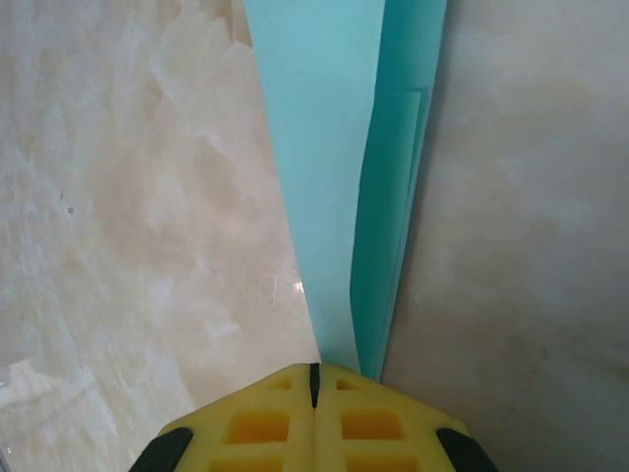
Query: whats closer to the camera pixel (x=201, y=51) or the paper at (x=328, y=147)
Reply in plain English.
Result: In this photo, of pixel (x=201, y=51) and the paper at (x=328, y=147), the one closer to the camera is the paper at (x=328, y=147).
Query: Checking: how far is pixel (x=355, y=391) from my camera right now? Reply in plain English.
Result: From where the picture was taken, pixel (x=355, y=391) is about 0.077 meters away.
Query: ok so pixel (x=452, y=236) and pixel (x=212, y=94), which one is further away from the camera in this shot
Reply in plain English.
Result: Between pixel (x=452, y=236) and pixel (x=212, y=94), the greater distance from the camera belongs to pixel (x=212, y=94).
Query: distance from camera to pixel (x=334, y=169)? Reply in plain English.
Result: The distance between the camera and pixel (x=334, y=169) comes out to 0.086 meters.
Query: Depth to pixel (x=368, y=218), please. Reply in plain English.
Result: In camera coordinates, pixel (x=368, y=218) has a depth of 0.083 meters.
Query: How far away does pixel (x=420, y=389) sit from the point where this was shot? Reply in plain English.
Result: The distance between the camera and pixel (x=420, y=389) comes out to 0.082 meters.
